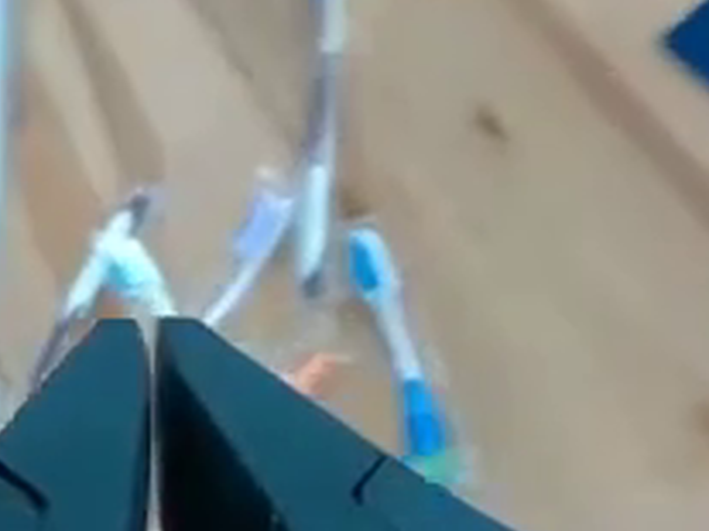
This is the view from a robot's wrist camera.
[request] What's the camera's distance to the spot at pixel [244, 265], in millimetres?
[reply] approximately 498 millimetres
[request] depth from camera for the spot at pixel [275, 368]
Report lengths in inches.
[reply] approximately 18.8 inches
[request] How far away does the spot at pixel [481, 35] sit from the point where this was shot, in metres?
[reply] approximately 0.483 metres
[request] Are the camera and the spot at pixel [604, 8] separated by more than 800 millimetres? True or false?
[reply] false
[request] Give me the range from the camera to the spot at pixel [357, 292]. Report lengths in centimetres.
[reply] approximately 47.1 centimetres
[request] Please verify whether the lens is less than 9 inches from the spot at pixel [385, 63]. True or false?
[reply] false
